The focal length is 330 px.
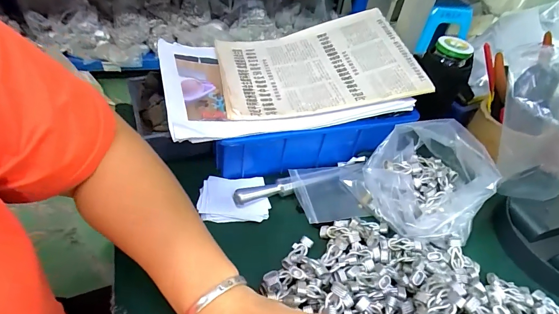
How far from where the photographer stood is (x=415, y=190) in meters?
0.418

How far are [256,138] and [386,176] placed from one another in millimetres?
166

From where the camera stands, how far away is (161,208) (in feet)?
0.936

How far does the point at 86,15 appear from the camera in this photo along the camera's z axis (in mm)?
2034

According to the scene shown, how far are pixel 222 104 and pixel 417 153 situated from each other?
0.885 ft

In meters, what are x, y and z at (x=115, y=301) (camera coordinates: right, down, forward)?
(-0.158, 0.139, 0.323)

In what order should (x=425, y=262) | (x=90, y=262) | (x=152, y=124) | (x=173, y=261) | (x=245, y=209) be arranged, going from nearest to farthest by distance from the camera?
1. (x=173, y=261)
2. (x=425, y=262)
3. (x=245, y=209)
4. (x=152, y=124)
5. (x=90, y=262)

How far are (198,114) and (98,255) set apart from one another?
0.997m

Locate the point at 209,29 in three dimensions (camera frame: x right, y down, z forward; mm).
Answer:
(-450, -820, 2158)

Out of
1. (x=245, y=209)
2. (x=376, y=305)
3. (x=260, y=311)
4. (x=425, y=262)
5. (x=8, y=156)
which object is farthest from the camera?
(x=245, y=209)

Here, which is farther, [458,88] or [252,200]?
[458,88]

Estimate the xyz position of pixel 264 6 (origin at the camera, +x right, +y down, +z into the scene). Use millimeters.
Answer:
(-99, -1008, 2232)

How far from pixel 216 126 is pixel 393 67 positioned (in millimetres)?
256

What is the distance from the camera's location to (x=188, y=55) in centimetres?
52.0

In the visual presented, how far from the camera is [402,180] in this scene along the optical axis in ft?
1.357

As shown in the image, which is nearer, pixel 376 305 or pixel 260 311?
pixel 260 311

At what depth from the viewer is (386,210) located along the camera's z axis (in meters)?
0.440

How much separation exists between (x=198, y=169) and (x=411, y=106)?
29.9 cm

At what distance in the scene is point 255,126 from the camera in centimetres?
40.8

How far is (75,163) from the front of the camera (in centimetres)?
25.7

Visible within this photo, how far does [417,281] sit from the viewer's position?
13.15 inches

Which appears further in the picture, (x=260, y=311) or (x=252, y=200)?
(x=252, y=200)

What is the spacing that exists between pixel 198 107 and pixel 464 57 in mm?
360
